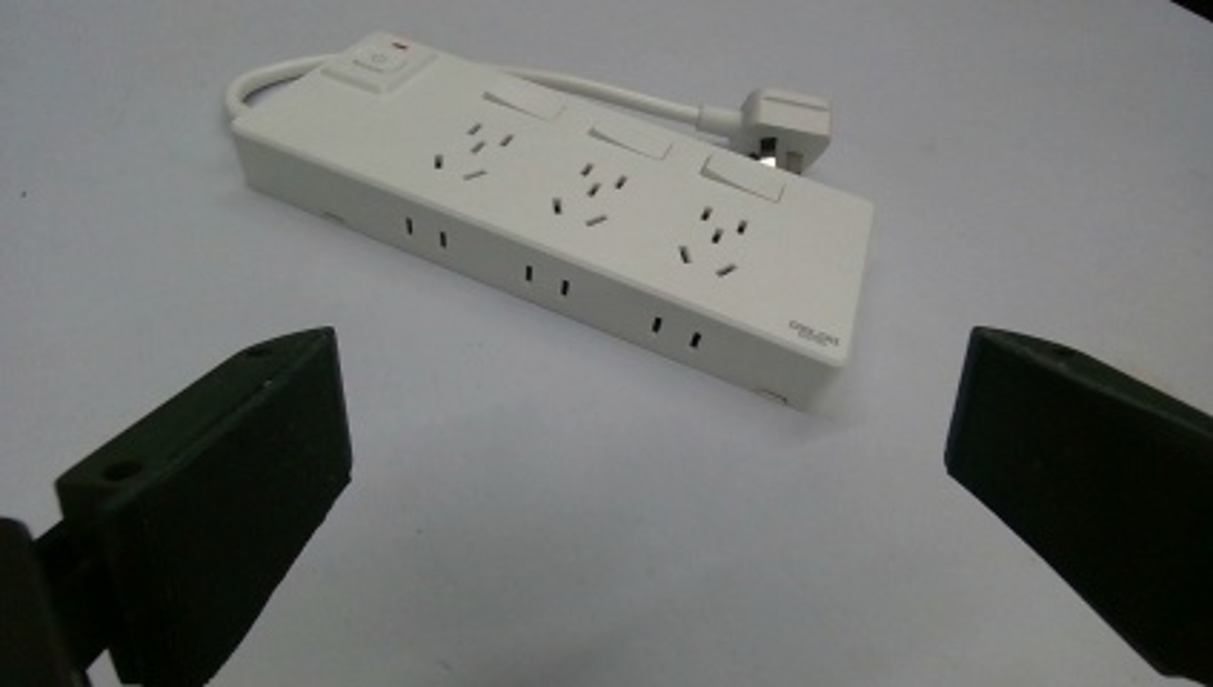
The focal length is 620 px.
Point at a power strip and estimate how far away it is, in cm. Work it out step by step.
Location: (630, 224)
Edges: (274, 95), (853, 312)
Apparent span = √((853 - 274)² + (312 - 95)²) = 618 px
Real span ≈ 20.9 cm
Depth = focal length × real span / apparent span = 620 × 20.9 / 618 = 21.0 cm
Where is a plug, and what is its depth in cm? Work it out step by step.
Location: (776, 133)
Edges: (728, 109), (829, 142)
Apparent span = √((829 - 728)² + (142 - 109)²) = 106 px
Real span ≈ 4.2 cm
Depth = focal length × real span / apparent span = 620 × 4.2 / 106 = 24.6 cm
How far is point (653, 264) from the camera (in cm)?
18.9
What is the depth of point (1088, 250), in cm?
27.1
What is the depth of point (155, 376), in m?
0.170
